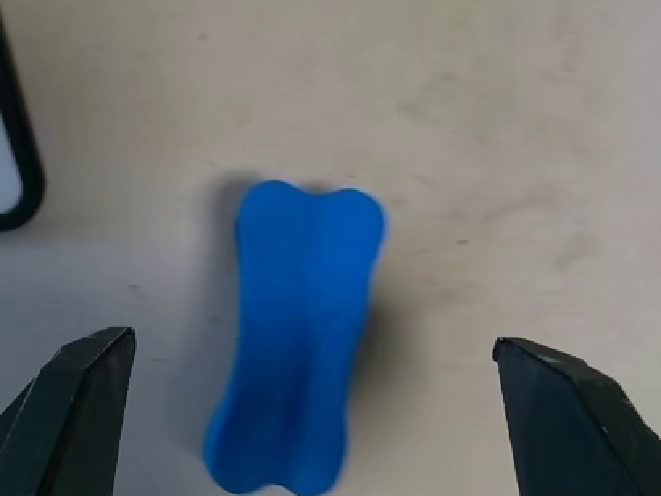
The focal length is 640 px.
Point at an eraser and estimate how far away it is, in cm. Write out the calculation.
Location: (295, 337)
Edge pixels: (272, 484), (315, 192)
Apparent size = sqrt((315 - 272)**2 + (484 - 192)**2) = 295 px
Real size ~ 6.5 cm
Distance = focal length * real size / apparent size = 640 * 6.5 / 295 = 14.1 cm
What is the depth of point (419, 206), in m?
0.154
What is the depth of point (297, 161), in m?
0.152
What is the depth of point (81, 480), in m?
0.089
